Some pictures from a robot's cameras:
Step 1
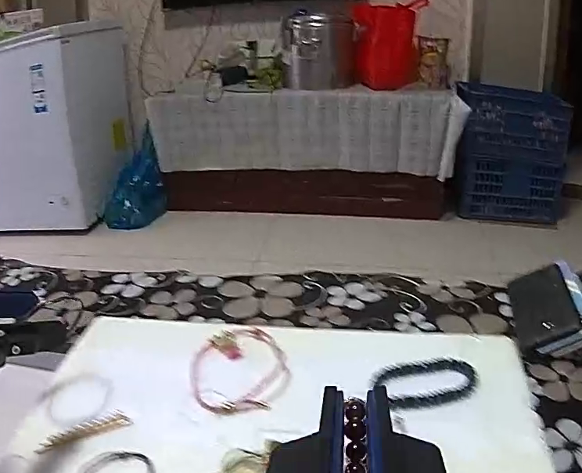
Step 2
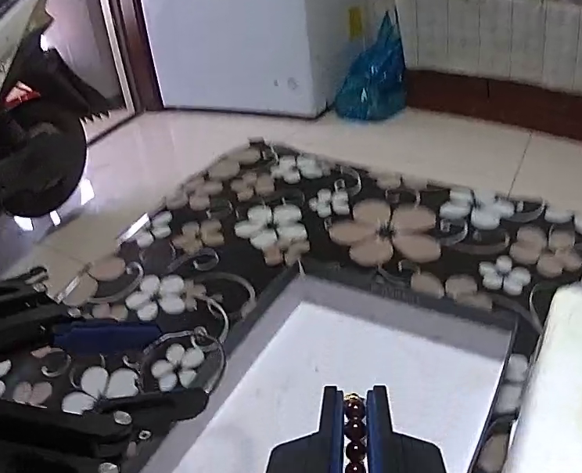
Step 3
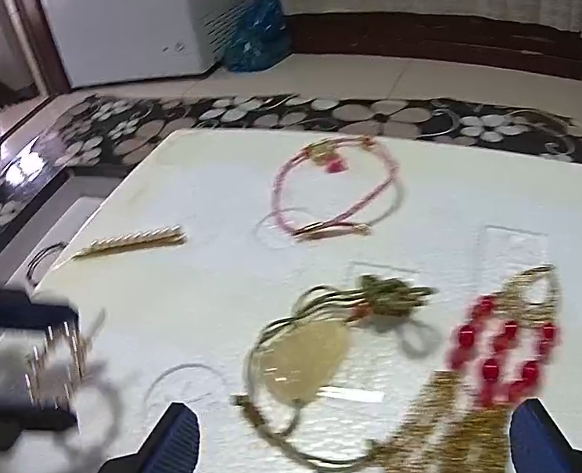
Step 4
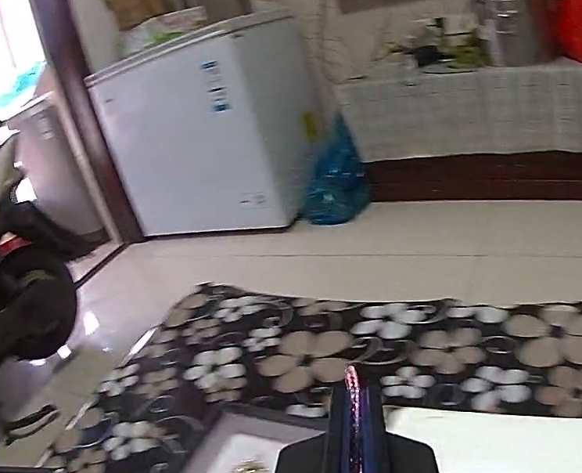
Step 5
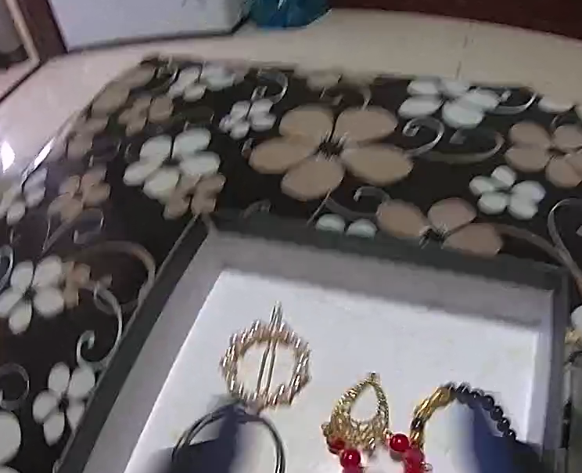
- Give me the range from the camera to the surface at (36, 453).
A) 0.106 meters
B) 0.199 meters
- B)
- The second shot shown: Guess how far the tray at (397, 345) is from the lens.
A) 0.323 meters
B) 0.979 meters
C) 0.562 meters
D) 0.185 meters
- A)
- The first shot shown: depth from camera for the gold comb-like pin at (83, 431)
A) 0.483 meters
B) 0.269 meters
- B)
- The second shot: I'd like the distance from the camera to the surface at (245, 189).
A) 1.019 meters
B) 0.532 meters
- B)
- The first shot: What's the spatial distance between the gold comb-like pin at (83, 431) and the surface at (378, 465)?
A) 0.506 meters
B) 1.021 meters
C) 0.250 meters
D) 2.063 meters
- C)
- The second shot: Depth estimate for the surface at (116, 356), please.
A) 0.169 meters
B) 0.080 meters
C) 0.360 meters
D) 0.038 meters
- C)
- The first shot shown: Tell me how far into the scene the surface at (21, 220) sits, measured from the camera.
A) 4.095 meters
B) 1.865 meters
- B)
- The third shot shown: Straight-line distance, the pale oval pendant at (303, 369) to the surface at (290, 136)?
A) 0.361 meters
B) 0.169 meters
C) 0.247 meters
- B)
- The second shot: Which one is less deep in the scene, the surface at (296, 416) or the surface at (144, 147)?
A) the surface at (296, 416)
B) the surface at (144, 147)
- A)
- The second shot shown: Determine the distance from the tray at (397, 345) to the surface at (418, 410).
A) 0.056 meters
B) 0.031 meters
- A)
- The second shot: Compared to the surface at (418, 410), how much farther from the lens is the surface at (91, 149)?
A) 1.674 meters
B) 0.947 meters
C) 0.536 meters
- A)
